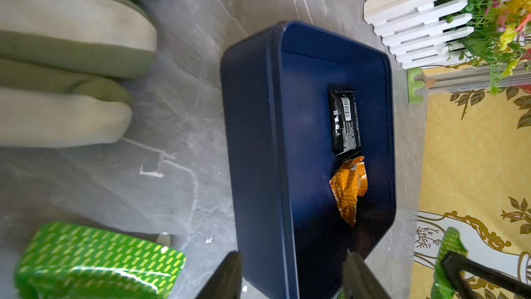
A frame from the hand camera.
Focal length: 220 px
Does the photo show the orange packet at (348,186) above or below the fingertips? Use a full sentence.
The orange packet at (348,186) appears above the fingertips in the photo.

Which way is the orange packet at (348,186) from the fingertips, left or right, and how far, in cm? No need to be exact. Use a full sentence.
For the fingers to line up with the orange packet at (348,186), the hand should shift 7 centimetres right.

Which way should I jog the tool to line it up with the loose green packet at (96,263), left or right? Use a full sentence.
In the photo, the loose green packet at (96,263) is found to the left of the gripper.

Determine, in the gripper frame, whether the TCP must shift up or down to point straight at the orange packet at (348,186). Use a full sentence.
In the end effector's frame, pointing straight at the orange packet at (348,186) requires the gripper to move down.

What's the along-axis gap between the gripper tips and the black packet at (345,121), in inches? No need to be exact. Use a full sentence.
The approach depth from the fingertips to the black packet at (345,121) is about 7 inches.

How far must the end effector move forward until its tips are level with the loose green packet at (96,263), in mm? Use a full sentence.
Moving straight along its axis, the tool tip reaches the level of the loose green packet at (96,263) after 11 millimetres.

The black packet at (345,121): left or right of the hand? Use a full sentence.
In this image, the black packet at (345,121) sits on the gripper's right.

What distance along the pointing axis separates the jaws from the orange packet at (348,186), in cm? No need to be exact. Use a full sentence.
Ignoring sideways offset, the orange packet at (348,186) is ahead of the fingertips along the approach axis by 14 centimetres.

